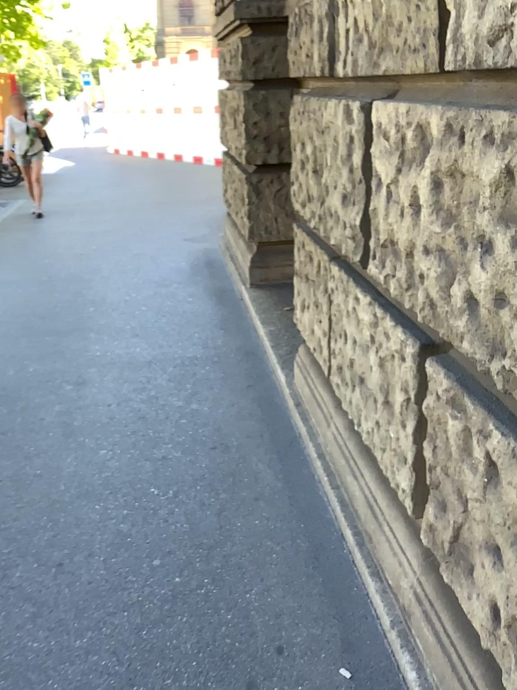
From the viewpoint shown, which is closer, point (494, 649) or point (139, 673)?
point (494, 649)

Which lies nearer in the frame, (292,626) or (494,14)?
(494,14)

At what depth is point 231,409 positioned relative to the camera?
323cm

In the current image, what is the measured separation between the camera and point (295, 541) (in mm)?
2291

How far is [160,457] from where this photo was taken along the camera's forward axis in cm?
287

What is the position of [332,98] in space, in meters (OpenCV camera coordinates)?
(0.23, -0.75, 2.19)

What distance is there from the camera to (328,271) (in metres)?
2.39

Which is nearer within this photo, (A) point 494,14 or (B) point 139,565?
(A) point 494,14

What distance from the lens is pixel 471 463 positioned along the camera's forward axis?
53.5 inches

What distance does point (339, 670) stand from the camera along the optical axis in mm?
1805

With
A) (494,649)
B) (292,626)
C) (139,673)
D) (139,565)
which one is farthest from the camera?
(139,565)

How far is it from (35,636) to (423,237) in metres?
1.46

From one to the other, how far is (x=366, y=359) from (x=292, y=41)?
132 centimetres

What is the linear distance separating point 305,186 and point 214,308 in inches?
83.4

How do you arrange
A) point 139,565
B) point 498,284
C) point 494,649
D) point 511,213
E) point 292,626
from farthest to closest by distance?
point 139,565 > point 292,626 > point 494,649 > point 498,284 > point 511,213

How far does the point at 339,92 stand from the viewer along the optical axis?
6.96ft

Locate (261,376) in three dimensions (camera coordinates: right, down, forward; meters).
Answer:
(0.02, 0.15, 3.59)

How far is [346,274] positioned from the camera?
2.17m

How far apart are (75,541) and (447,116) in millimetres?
1760

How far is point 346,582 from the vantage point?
2.09 metres

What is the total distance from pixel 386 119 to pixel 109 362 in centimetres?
254

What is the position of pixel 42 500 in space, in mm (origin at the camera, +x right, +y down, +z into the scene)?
(-774, 557, 2608)

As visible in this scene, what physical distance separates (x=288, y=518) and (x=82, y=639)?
2.50 ft
